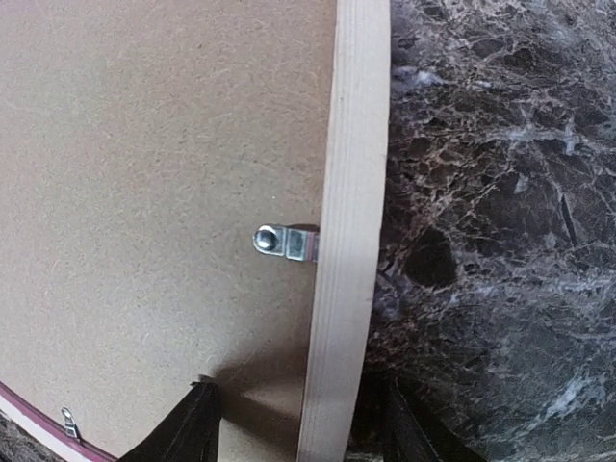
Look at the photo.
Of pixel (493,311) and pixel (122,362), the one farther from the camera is pixel (122,362).
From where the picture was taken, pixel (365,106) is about 3.4 inches away.
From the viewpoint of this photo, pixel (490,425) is 3.5 inches away.
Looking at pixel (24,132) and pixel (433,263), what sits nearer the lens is pixel (433,263).
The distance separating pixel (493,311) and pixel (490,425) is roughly 1.7 inches.
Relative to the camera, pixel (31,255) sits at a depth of 4.7 inches.
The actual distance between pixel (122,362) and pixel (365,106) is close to 4.9 inches.
